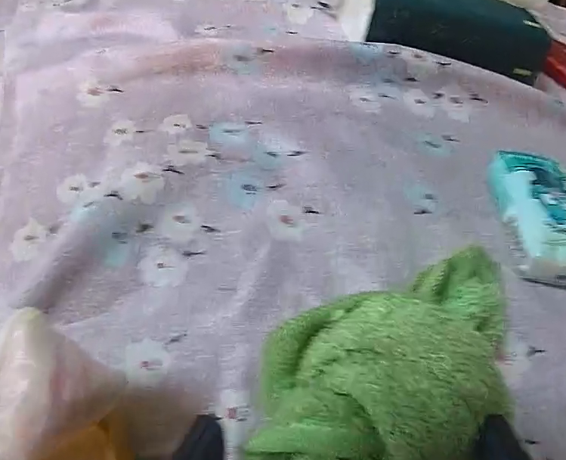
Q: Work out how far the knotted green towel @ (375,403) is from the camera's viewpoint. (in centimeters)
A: ~9.9 cm
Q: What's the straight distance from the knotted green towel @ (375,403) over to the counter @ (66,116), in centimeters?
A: ~22.2 cm
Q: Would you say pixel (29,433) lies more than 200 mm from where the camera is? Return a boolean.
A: false
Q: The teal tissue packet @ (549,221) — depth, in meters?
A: ~0.198 m
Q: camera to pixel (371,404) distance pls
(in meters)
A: ~0.099 m
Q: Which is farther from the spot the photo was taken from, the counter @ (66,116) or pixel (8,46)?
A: pixel (8,46)
